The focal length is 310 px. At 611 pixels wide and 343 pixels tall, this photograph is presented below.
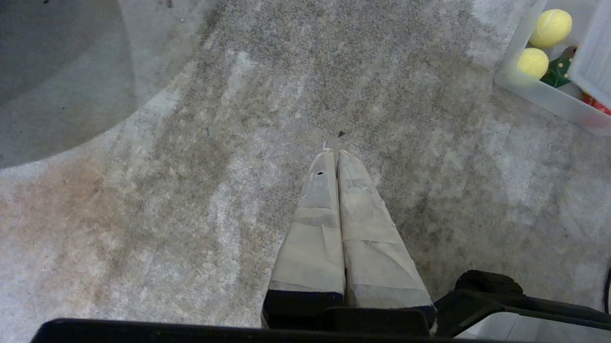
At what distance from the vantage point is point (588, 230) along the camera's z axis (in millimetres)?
593

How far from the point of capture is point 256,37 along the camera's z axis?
587mm

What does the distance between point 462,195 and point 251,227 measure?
0.406 meters

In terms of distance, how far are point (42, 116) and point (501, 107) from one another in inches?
34.32

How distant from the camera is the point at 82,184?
56.4cm

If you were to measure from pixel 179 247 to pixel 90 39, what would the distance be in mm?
427

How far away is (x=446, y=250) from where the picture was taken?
0.581 meters

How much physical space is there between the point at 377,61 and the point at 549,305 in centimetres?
46.8

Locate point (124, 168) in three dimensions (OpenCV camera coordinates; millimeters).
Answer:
(-334, -12, 568)

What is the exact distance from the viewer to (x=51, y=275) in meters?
0.554

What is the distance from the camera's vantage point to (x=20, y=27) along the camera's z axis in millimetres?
574

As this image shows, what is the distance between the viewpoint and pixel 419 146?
0.589 meters

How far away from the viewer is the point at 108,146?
569 millimetres

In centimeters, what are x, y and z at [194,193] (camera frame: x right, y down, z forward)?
(-20.5, 3.4, 57.0)

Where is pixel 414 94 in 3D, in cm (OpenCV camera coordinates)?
(21.0, -15.7, 59.3)

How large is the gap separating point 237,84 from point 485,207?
1.733ft

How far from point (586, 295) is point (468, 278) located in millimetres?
262

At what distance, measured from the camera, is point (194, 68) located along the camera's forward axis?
580 millimetres
